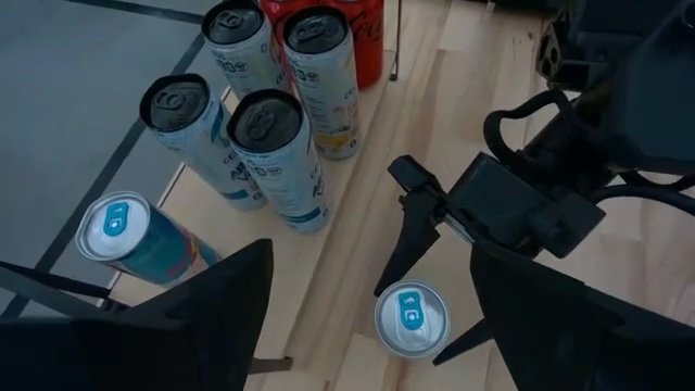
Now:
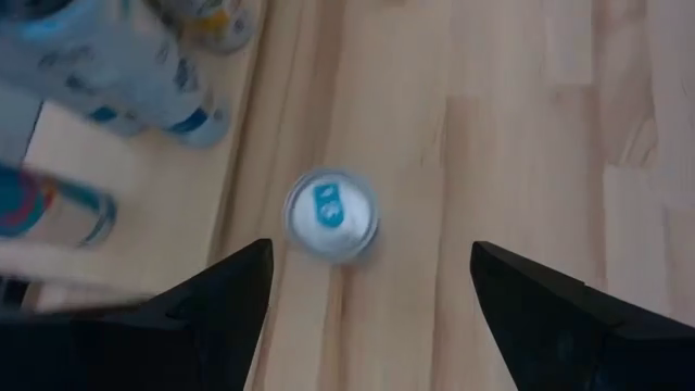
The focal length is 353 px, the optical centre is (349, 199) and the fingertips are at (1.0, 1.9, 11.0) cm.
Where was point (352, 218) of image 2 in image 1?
[429, 325]
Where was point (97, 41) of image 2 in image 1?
[285, 167]
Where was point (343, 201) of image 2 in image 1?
[424, 311]
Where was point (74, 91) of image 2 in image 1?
[232, 178]
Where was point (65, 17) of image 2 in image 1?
[276, 154]
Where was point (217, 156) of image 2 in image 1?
[315, 243]
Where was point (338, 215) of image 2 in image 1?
[418, 320]
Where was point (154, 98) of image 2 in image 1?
[298, 199]
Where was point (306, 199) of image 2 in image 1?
[393, 300]
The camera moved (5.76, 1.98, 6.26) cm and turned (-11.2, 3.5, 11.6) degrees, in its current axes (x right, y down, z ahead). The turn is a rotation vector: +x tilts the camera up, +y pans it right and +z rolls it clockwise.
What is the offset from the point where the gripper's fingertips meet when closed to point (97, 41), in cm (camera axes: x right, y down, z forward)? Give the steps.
Match in image 1: (285, 167)
Lens distortion: small
Without the rotation = (285, 167) rotated by (11.2, -3.5, -11.6) degrees = (247, 111)
Parallax in x = 247 - 97 = 150 px
Pixels from centre = 247 - 349 = -102 px
Depth = (focal length · move right - pixels from centre · move ahead) / parallax = (353 · 5.76 - (-102) · 6.26) / 150 = (2033.28 - (-638.52)) / 150 = 2671.8 / 150 = 17.8 cm
Right of the camera ≈ -12.9 cm
Down from the camera ≈ -8.1 cm
Offset = (right, down, depth) - fingertips = (-12.9, -8.1, 17.8) - (1.0, 1.9, 11.0) = (-13.9, -10.0, 6.8) cm
Between the fingers? no
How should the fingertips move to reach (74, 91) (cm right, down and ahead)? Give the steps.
Match in image 1: (232, 178)
Lens distortion: small
Without the rotation = (232, 178) rotated by (11.2, -3.5, -11.6) degrees = (195, 134)
Parallax in x = 195 - 74 = 121 px
Pixels from centre = 195 - 349 = -154 px
Depth = (focal length · move right - pixels from centre · move ahead) / parallax = (353 · 5.76 - (-154) · 6.26) / 121 = (2033.28 - (-964.04)) / 121 = 2997.32 / 121 = 24.8 cm
Right of the camera ≈ -19.6 cm
Down from the camera ≈ -7.6 cm
Offset = (right, down, depth) - fingertips = (-19.6, -7.6, 24.8) - (1.0, 1.9, 11.0) = (-20.6, -9.5, 13.8) cm
Between the fingers? no
